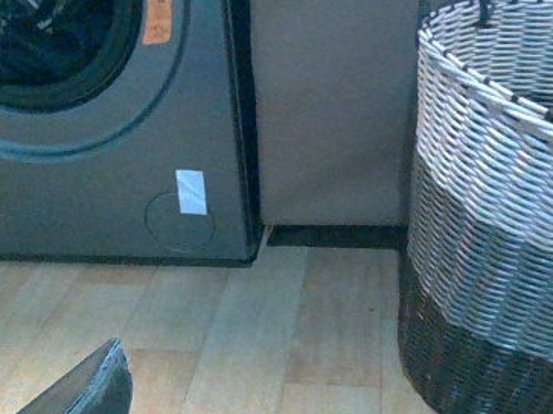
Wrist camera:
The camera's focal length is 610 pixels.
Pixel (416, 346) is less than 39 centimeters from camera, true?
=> nope
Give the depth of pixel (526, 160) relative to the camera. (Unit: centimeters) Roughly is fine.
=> 52 centimeters
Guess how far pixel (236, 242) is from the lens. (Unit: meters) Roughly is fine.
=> 0.98 meters
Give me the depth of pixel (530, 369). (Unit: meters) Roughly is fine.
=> 0.62 meters
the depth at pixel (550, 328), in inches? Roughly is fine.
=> 23 inches
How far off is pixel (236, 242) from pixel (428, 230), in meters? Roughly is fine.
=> 0.40 meters
